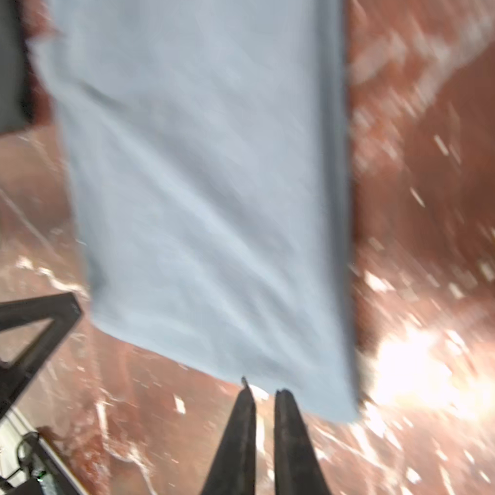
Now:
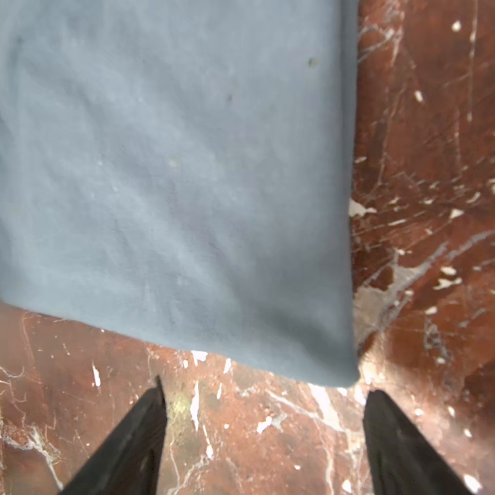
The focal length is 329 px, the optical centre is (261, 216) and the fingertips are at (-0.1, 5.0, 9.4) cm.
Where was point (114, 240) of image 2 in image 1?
[180, 294]
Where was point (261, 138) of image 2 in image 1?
[279, 232]
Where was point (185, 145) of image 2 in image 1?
[227, 230]
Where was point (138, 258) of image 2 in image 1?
[198, 309]
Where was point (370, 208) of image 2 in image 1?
[390, 286]
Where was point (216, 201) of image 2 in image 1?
[252, 272]
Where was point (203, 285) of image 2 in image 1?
[244, 334]
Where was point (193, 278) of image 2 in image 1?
[237, 328]
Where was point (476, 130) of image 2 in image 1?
[467, 229]
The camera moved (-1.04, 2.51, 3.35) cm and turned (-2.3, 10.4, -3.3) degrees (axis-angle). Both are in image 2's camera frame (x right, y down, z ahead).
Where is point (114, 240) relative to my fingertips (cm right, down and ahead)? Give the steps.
Match in image 1: (180, 294)
Lens distortion: small, but non-square pixels can throw off triangulation
Depth by eye ≈ 14.1 cm
Right of the camera = (x - centre x) · depth / focal length = (114 - 261) · 14.1 / 329 = -6.3 cm
Down from the camera = (y - centre y) · depth / focal length = (240 - 216) · 14.1 / 329 = 1.0 cm
From the fingertips = (right, down, depth) - fingertips = (-6.3, 1.0, 14.1) - (-0.1, 5.0, 9.4) = (-6.2, -4.0, 4.7) cm
Between the fingers? no
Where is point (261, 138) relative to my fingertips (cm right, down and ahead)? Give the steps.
Match in image 1: (279, 232)
Lens distortion: small
Without the rotation = (279, 232) rotated by (2.3, -10.4, 3.3) degrees = (218, 218)
Shift in y = 218 - 138 = 80 px
Pixels from centre = 218 - 216 = 2 px
Depth = (focal length · move down - pixels from centre · move ahead) / shift = (329 · 2.51 - 2 · 3.35) / 80 = (825.79 - 6.7) / 80 = 819.09 / 80 = 10.2 cm
Right of the camera = (x - centre x) · depth / focal length = (261 - 261) · 10.2 / 329 = 0.0 cm
Down from the camera = (y - centre y) · depth / focal length = (138 - 216) · 10.2 / 329 = -2.4 cm
From the fingertips = (right, down, depth) - fingertips = (0.0, -2.4, 10.2) - (-0.1, 5.0, 9.4) = (0.1, -7.4, 0.8) cm
Between the fingers? no
